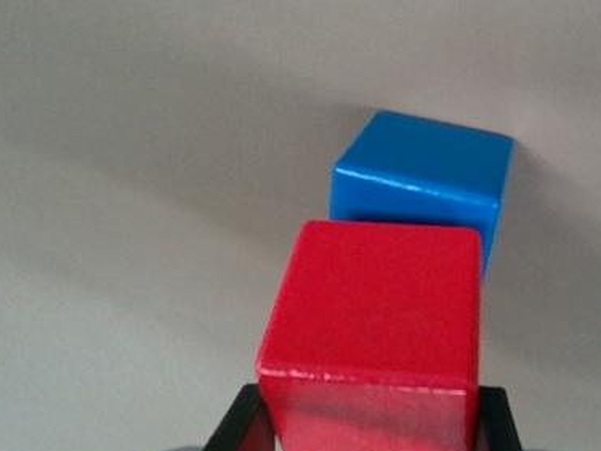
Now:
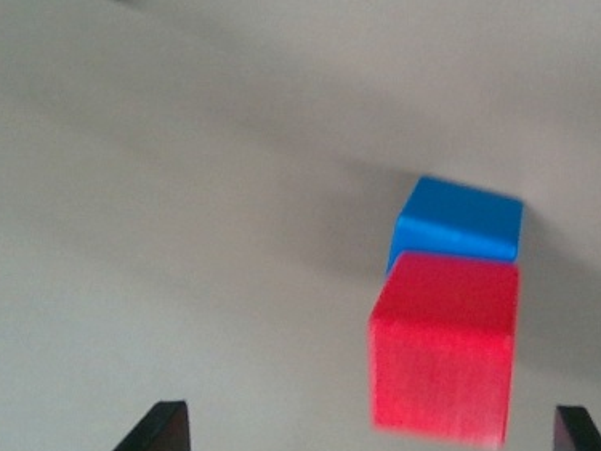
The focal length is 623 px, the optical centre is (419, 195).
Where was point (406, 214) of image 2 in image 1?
[346, 163]
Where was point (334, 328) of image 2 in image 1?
hidden
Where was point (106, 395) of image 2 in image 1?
[41, 392]
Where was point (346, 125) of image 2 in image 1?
[275, 50]
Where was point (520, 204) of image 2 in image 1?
[508, 143]
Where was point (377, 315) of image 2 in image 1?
[281, 309]
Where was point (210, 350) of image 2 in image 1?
[148, 339]
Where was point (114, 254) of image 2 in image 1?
[21, 228]
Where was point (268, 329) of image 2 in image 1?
[210, 314]
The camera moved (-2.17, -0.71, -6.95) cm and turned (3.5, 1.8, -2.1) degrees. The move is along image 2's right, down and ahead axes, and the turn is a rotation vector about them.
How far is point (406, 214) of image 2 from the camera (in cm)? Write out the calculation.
Match in image 1: (346, 163)
Lens distortion: small
With the camera's turn undone = (346, 163) rotated by (-3.5, -1.8, 2.1) degrees = (327, 198)
Shift in x = 327 - 406 = -79 px
Pixels from centre = 327 - 419 = -92 px
Depth = (focal length × move right - pixels from centre × move ahead) / shift = (623 × (-2.17) - (-92) × (-6.95)) / (-79) = (-1351.91 - 639.4) / (-79) = -1991.31 / (-79) = 25.2 cm
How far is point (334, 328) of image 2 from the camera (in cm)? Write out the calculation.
Match in image 1: hidden, so can't triangulate
Estimated depth ≈ 33.3 cm
